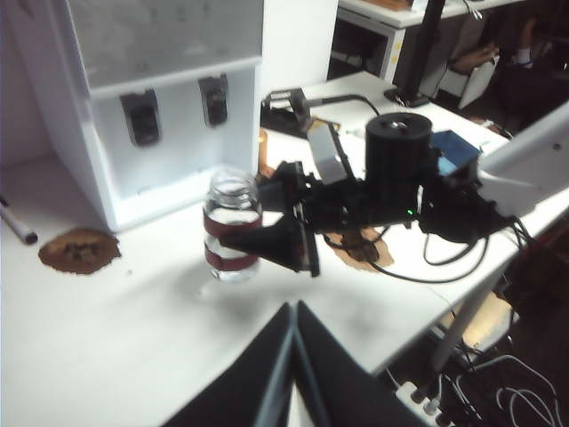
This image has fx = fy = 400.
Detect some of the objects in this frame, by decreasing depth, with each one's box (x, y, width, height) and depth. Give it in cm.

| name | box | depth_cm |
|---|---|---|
| white chair | [437, 56, 63, 53] | 245.3 |
| white power strip | [396, 382, 59, 45] | 116.0 |
| brown coaster | [326, 228, 68, 44] | 57.8 |
| brown coaster | [38, 229, 83, 45] | 55.6 |
| black marker | [0, 196, 38, 49] | 55.5 |
| white dispenser box | [4, 0, 259, 231] | 49.2 |

